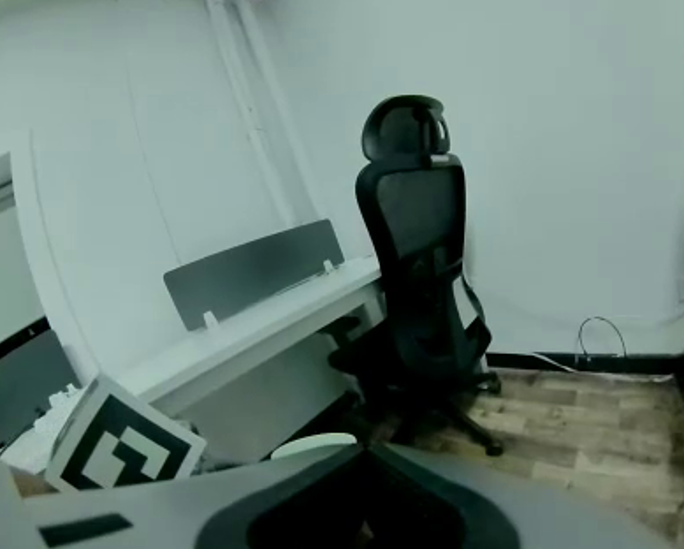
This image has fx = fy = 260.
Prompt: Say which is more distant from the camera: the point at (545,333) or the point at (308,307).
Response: the point at (545,333)

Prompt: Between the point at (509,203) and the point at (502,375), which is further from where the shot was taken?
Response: the point at (502,375)

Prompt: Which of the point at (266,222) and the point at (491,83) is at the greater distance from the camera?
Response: the point at (266,222)

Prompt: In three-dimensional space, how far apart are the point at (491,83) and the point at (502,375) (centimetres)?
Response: approx. 128.5 cm

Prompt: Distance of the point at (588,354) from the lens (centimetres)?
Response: approx. 82.4 cm

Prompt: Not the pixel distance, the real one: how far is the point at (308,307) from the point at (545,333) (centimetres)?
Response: approx. 104.9 cm

